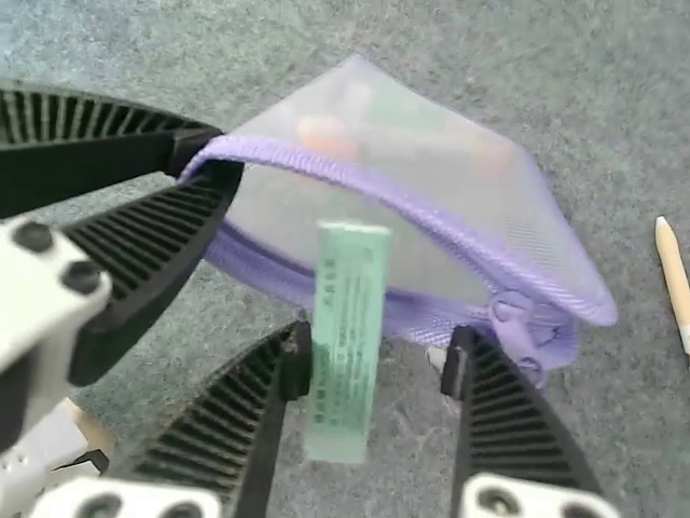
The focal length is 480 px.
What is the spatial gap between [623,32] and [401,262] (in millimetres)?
215

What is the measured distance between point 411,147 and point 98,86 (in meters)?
0.196

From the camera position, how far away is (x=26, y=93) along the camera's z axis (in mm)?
129

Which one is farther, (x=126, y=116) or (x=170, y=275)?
(x=126, y=116)

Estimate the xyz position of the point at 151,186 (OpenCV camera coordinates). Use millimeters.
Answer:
(-123, -44, 293)

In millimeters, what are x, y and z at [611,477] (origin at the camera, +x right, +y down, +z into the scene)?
(148, 126, 282)

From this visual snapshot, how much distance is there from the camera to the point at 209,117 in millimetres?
302

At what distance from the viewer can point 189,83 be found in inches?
11.97

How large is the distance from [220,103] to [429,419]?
22.9 centimetres

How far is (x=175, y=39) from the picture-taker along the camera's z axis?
12.12 inches

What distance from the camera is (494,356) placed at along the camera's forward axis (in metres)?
0.122

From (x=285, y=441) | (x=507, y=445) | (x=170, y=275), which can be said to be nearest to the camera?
(x=507, y=445)

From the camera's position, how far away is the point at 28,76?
0.300 m

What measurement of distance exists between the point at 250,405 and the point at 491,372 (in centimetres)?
5.6

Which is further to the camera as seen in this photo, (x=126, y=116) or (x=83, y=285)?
(x=126, y=116)

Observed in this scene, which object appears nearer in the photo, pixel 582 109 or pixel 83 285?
pixel 83 285

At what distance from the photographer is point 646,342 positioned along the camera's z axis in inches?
11.57

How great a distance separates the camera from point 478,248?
14.5 cm

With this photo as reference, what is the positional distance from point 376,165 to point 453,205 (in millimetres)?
50

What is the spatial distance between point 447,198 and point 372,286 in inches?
6.26

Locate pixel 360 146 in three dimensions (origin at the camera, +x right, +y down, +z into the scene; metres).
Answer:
(0.003, -0.066, 0.285)

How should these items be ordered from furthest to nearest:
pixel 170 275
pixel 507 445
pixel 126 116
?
pixel 126 116 > pixel 170 275 > pixel 507 445

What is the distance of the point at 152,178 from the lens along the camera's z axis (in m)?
0.294
